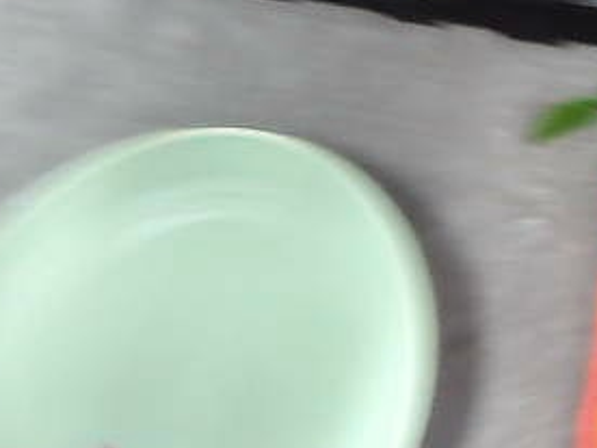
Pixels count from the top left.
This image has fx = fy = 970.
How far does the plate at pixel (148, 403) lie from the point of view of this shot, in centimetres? Looks like 36.1 centimetres.
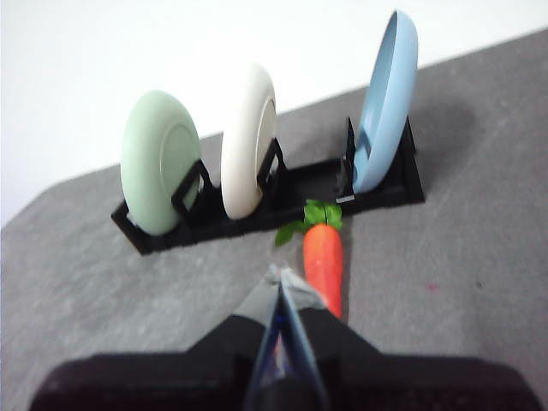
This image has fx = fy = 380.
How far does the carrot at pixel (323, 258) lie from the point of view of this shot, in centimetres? Looks like 37.2 centimetres.
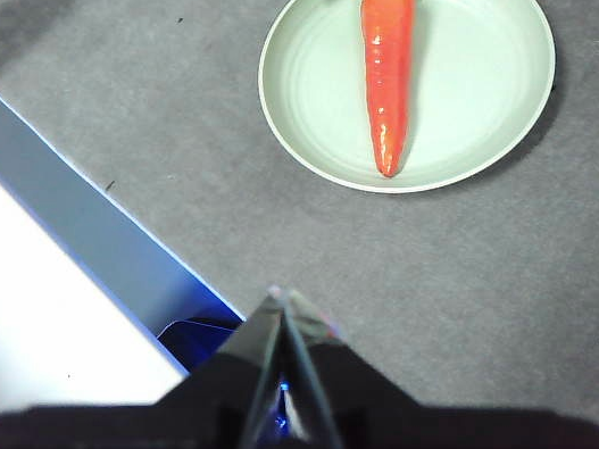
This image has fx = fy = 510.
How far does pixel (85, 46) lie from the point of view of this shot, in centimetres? Looks like 44.8 centimetres.
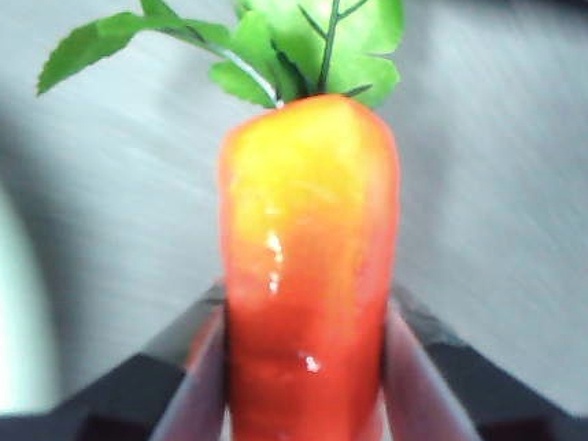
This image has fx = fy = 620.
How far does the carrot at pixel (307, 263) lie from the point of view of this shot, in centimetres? Looks like 10.8 centimetres.
